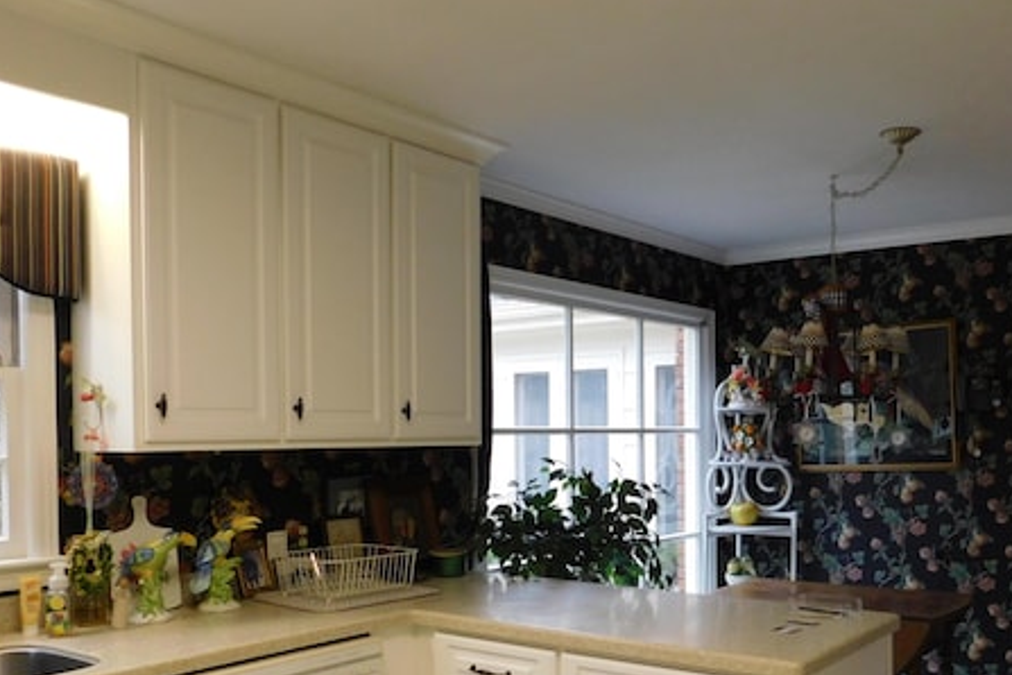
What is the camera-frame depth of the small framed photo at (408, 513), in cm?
344.1
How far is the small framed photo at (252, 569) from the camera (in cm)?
291.2
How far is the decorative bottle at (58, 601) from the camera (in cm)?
238.9
